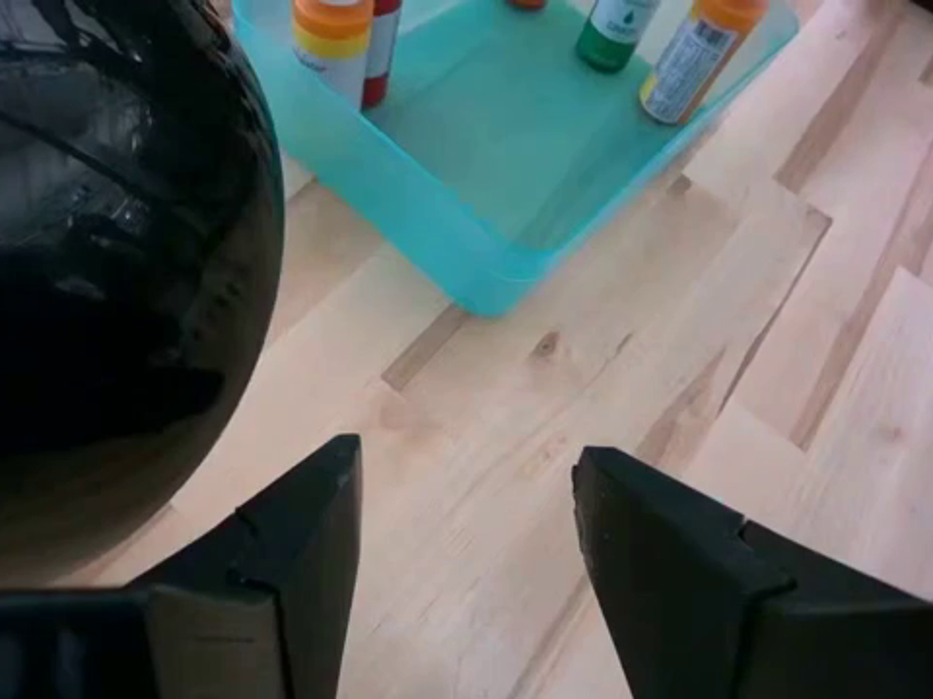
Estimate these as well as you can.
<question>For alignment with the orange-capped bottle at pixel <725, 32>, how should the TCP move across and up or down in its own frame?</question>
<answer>right 149 millimetres and up 103 millimetres</answer>
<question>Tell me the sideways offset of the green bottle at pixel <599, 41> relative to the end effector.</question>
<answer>right 98 millimetres</answer>
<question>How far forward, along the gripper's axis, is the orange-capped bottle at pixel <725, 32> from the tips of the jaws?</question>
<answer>265 millimetres</answer>
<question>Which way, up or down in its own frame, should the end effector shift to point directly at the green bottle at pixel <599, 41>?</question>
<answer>up</answer>
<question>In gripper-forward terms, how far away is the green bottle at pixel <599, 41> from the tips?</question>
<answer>322 millimetres</answer>
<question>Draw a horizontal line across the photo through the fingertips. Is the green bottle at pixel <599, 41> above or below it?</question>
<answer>above</answer>
